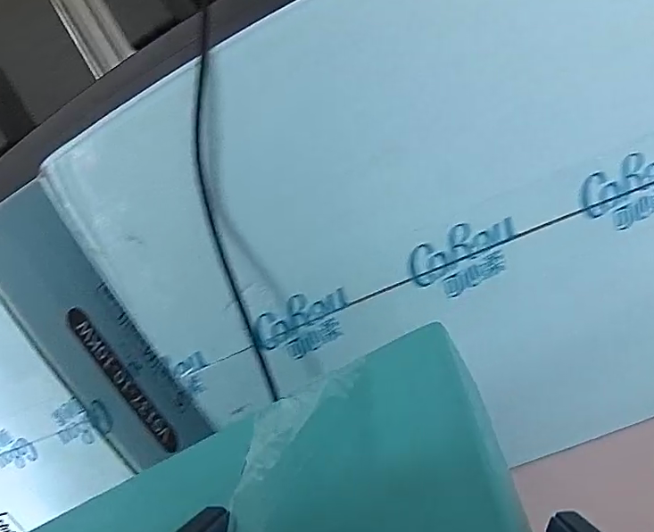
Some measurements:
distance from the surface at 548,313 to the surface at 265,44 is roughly 0.181 m
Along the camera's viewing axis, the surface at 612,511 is 0.292 m out.
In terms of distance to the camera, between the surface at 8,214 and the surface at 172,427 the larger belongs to the surface at 172,427.
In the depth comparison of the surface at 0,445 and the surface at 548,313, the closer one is the surface at 548,313.
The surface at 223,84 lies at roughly 0.286 m from the camera.
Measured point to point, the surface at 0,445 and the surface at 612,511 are 0.396 m apart.
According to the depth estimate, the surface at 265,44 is 0.276 m from the camera.
